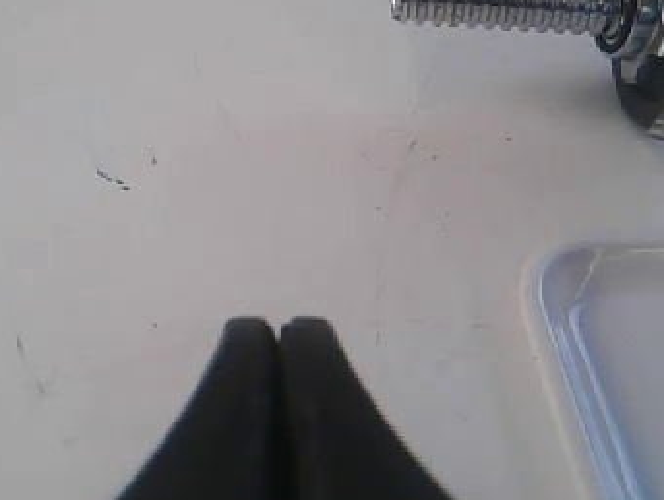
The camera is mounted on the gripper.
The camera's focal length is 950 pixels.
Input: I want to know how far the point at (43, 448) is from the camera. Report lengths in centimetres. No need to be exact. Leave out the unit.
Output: 25
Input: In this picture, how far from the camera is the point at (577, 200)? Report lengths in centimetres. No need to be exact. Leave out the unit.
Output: 34
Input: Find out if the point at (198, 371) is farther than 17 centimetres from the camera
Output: yes
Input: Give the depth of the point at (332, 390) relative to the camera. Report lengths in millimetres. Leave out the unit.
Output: 99
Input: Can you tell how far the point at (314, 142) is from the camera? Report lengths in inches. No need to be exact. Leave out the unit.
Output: 13
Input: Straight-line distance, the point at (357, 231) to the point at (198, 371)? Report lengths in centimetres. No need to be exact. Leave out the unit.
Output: 7
